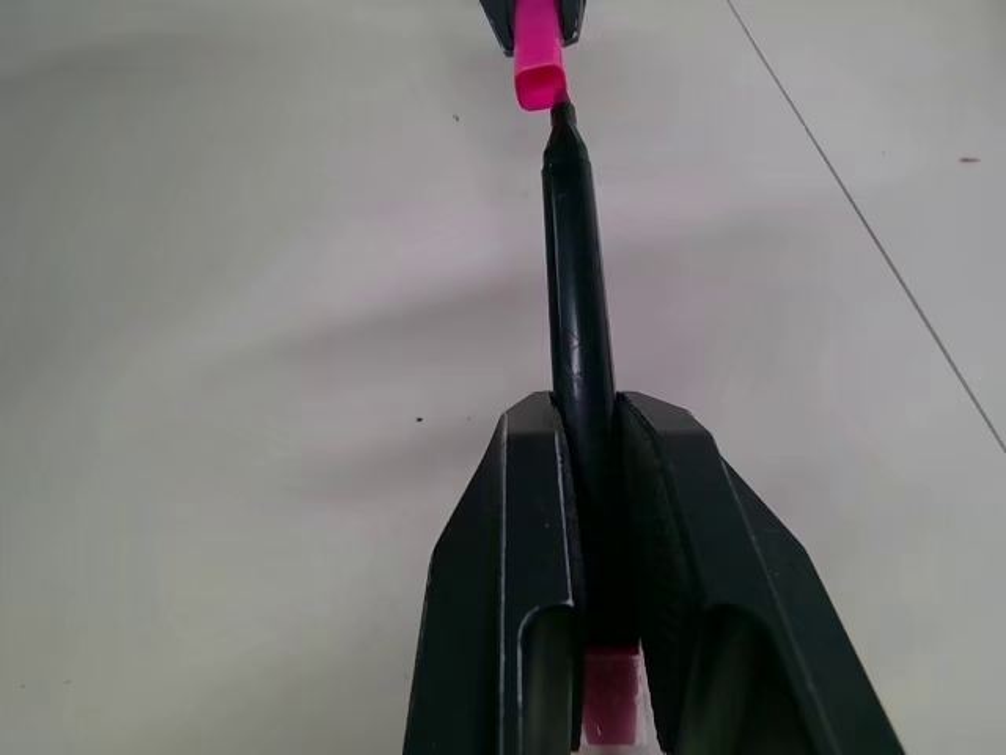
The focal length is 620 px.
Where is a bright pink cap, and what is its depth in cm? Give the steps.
Location: (539, 71)
Edge pixels: (514, 56), (561, 53)
Span in the image = √((561 - 514)² + (56 - 53)²) = 47 px
Actual span ≈ 1.0 cm
Distance = focal length × actual span / span in the image = 620 × 1.0 / 47 = 13.2 cm
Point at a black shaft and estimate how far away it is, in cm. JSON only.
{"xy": [577, 305], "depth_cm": 9.7}
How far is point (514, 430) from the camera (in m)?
0.08
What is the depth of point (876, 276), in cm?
25.0
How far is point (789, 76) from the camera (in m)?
0.29
